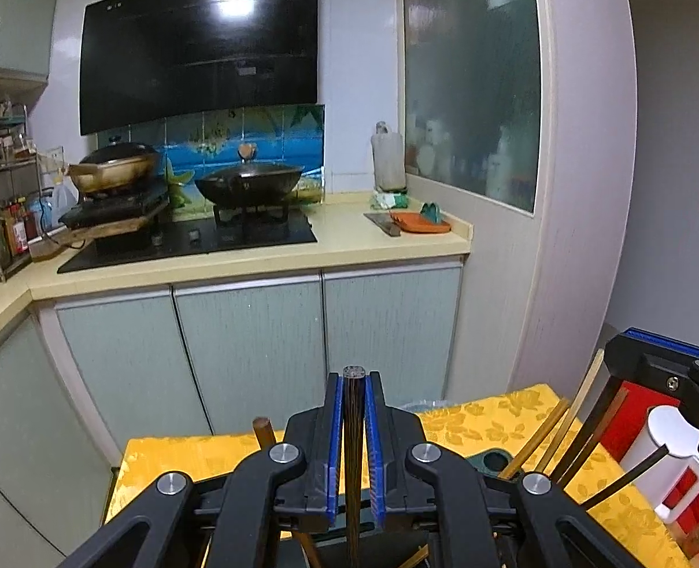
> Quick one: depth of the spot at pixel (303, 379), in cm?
~95.2cm.
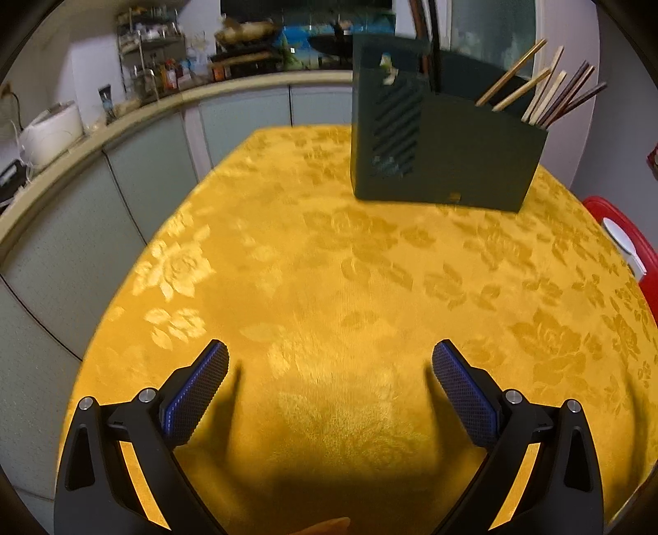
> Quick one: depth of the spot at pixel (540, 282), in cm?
~16.6cm.
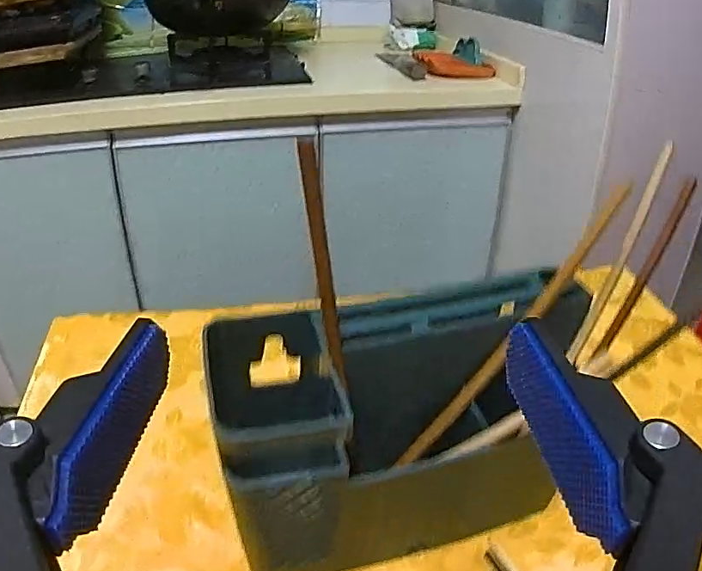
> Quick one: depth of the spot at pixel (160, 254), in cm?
~95.5cm.
